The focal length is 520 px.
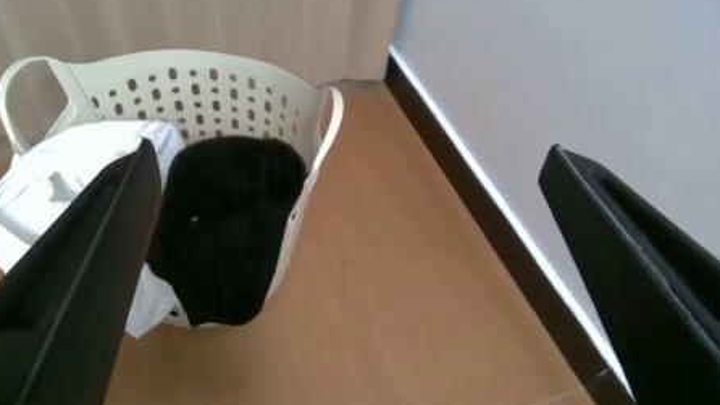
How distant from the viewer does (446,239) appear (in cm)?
106.3

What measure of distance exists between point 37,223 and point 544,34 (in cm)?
75.5

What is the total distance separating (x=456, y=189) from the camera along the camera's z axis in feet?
3.71

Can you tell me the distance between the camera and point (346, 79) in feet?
4.24

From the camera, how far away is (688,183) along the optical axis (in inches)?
26.48

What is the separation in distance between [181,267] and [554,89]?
60.7cm

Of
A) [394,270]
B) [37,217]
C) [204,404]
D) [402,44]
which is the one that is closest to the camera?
[37,217]

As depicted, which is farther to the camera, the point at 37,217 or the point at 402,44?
the point at 402,44

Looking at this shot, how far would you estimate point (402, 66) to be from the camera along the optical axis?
1221 millimetres

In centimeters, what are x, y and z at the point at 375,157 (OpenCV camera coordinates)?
(3.3, -10.1, 117.8)

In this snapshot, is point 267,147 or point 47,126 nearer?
point 267,147

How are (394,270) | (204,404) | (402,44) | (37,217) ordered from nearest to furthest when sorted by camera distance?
1. (37,217)
2. (204,404)
3. (394,270)
4. (402,44)

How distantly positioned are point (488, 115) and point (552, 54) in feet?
0.64

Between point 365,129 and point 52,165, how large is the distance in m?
0.72

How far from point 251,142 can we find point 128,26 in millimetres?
483

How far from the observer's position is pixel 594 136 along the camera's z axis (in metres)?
0.78

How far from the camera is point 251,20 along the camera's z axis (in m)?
1.06

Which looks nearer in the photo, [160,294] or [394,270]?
[160,294]

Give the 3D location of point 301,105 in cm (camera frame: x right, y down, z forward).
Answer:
(-9.4, -15.5, 83.7)

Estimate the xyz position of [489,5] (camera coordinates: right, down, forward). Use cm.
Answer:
(22.0, -33.6, 91.0)

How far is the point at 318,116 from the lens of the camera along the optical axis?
2.544ft

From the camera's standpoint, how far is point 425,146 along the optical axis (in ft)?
3.96

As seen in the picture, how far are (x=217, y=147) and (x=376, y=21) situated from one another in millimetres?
657
